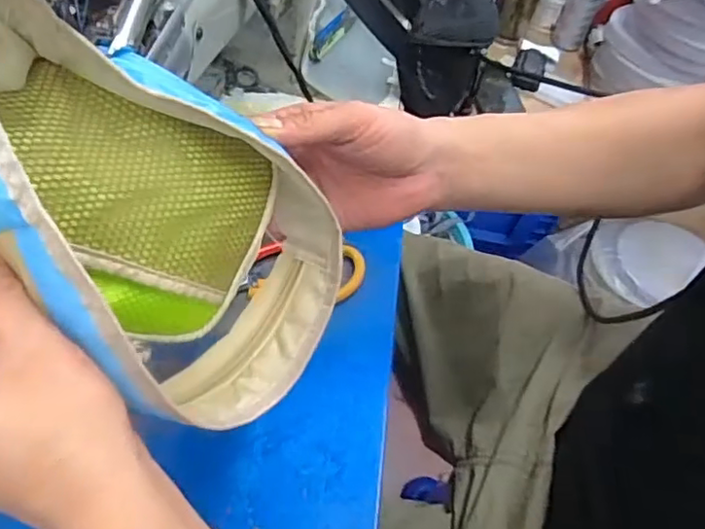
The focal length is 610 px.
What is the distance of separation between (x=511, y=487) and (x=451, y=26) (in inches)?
15.82

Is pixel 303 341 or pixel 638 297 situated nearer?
pixel 303 341

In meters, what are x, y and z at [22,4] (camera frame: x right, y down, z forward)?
(-0.147, -0.116, 0.248)

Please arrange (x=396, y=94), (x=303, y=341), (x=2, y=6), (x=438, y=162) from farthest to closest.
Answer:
1. (x=396, y=94)
2. (x=438, y=162)
3. (x=303, y=341)
4. (x=2, y=6)

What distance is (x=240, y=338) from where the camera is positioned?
35.0 cm

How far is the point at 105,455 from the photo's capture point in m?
0.23

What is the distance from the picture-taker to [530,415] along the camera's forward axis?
0.54m

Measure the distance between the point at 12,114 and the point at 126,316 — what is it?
11.0 centimetres

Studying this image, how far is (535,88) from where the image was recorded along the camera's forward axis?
103.8 cm

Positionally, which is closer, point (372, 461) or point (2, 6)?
point (2, 6)

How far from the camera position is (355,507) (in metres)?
0.44

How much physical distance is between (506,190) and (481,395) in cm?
23.7

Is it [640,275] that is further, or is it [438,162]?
[640,275]

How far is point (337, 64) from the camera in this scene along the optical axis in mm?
599

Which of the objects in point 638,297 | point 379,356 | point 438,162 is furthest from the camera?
point 638,297

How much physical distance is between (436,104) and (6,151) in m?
0.48

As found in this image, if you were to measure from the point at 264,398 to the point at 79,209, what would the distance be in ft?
0.44

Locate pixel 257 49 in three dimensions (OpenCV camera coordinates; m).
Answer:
(-0.088, -0.200, 0.540)

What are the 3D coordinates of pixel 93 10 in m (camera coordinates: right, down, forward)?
(-0.139, -0.137, 0.302)

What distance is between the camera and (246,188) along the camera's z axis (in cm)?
31.9

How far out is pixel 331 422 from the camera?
47.8 centimetres

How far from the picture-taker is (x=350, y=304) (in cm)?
53.2

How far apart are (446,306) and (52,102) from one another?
457 mm
